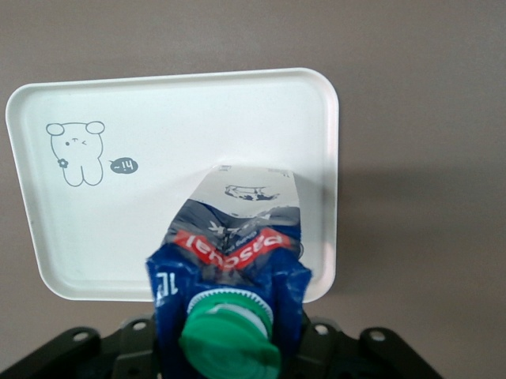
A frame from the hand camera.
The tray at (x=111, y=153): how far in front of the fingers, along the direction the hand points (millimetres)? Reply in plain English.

The tray at (x=111, y=153) lies ahead of the gripper tips, along the gripper axis, by 141 mm.

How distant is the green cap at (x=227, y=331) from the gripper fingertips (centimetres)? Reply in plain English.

Right now, the green cap at (x=227, y=331) is 7.5 cm from the gripper tips.

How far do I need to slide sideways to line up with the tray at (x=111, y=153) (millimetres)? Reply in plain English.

The lateral move that lines the hand up with the tray at (x=111, y=153) is 126 mm left.

